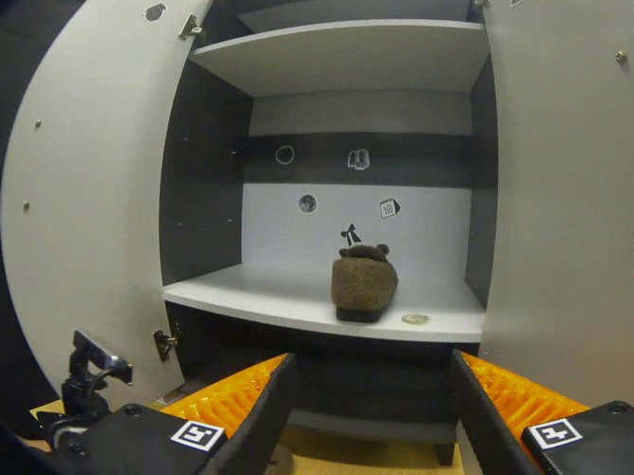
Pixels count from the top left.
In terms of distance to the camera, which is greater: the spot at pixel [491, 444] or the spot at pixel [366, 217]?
The spot at pixel [366, 217], it's more distant.

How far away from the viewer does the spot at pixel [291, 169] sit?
0.659m from the camera.

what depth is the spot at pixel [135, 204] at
The camera is 0.388m from the spot at pixel [135, 204].

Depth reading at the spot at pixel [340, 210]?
The depth is 0.635m.

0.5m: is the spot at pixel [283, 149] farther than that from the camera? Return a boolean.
True

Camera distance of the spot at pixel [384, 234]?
The camera is 0.613m from the spot at pixel [384, 234].

